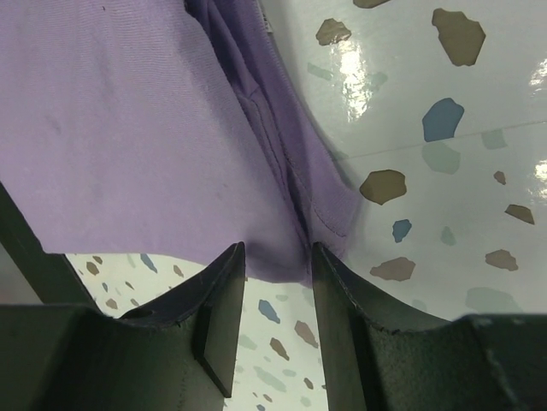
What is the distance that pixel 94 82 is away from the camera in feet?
0.510

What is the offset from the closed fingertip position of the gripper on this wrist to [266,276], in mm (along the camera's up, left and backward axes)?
(-18, 6, -32)

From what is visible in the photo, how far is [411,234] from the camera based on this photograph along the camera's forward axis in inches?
5.49

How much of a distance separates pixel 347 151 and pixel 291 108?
0.092 feet

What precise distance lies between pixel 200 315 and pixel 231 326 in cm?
3.9

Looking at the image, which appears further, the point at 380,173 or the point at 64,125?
the point at 64,125

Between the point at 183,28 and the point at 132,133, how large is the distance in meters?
0.069

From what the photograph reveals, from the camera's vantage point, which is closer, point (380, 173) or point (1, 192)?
point (380, 173)

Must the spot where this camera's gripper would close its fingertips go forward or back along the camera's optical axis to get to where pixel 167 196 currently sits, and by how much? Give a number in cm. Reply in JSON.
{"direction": "forward", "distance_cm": 2.9}

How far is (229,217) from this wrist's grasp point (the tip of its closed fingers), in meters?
0.032

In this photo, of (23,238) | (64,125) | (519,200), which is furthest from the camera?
(23,238)

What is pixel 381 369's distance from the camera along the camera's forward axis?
0.056 meters

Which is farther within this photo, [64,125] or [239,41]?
[64,125]

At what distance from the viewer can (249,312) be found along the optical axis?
0.217 m

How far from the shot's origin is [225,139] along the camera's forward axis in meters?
0.139

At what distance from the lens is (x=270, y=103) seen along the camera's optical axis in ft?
0.452

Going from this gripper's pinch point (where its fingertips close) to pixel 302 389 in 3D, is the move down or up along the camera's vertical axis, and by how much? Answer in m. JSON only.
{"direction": "down", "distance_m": 0.105}

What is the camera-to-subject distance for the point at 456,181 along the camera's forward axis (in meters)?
0.121

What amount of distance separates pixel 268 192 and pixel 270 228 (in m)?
0.020

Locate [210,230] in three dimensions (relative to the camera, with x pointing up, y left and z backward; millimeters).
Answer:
(-11, 37, -180)

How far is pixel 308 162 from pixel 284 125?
0.018 metres

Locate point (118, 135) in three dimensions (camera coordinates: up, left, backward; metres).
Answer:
(0.038, 0.082, -0.169)

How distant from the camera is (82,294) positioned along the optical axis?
333 mm

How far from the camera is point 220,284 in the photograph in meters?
0.097

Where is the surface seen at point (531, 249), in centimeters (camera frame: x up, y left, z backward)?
(-1.4, -9.0, -12.0)

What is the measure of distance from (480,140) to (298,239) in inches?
3.33

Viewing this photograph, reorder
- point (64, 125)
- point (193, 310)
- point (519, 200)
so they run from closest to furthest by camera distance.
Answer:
point (193, 310), point (519, 200), point (64, 125)
